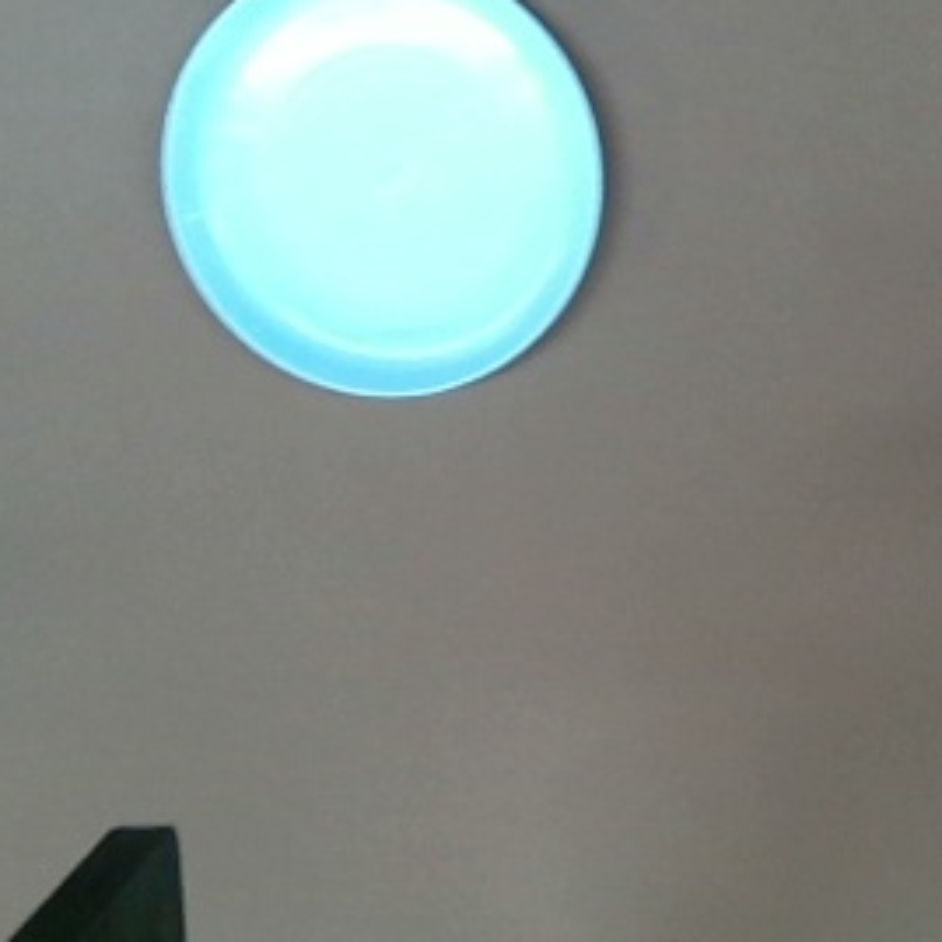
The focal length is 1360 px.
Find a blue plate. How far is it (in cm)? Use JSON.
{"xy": [379, 127], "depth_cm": 57.1}
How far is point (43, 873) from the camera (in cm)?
67.3
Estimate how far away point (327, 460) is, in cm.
61.4
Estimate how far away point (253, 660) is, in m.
0.64
